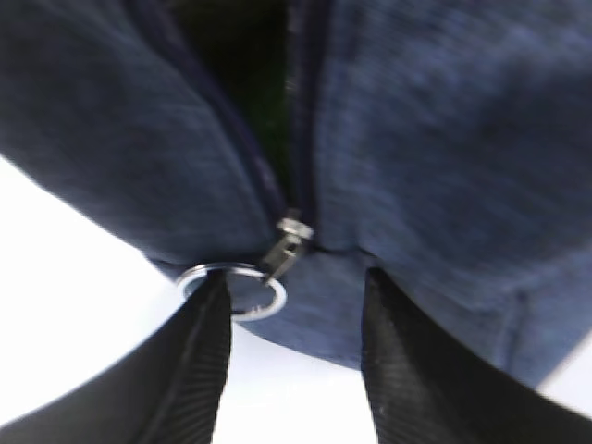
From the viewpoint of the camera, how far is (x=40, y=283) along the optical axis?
226 millimetres

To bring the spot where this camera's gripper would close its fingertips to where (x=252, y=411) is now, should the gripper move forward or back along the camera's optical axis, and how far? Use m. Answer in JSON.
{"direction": "forward", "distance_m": 0.067}

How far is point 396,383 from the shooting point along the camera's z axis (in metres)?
0.086

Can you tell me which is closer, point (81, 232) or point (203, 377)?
point (203, 377)

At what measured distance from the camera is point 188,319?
90 mm

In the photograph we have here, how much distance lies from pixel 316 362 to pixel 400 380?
0.113 meters

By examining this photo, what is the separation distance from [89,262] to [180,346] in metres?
0.167

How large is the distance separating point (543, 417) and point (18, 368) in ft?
0.739

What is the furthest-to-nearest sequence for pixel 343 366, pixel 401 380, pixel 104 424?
pixel 343 366 > pixel 401 380 > pixel 104 424

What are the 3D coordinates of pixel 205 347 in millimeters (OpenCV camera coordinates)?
(-18, 28, 90)

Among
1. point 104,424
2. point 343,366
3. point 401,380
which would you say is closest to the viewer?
point 104,424

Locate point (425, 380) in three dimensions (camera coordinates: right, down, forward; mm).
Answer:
(20, 27, 71)

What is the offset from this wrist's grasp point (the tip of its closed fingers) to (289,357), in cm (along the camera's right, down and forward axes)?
(-0.2, 3.9, 7.2)

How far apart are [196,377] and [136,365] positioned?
1.3 centimetres

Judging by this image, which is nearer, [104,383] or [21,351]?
[104,383]

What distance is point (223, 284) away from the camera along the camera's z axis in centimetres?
10.7

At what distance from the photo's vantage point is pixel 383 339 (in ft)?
0.309

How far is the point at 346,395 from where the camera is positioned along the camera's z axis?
0.604 feet

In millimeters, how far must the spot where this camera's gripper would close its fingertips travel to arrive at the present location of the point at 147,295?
118

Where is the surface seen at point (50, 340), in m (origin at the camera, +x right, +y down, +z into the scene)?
(-0.116, 0.063, 0.214)

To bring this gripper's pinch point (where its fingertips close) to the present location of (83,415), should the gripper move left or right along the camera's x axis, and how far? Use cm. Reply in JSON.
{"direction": "left", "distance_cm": 2.7}

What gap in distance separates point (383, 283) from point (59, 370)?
173 mm

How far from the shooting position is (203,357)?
0.089 metres

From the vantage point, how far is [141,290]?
21.6cm

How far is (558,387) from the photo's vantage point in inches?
6.85

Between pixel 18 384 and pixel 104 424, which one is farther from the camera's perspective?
pixel 18 384
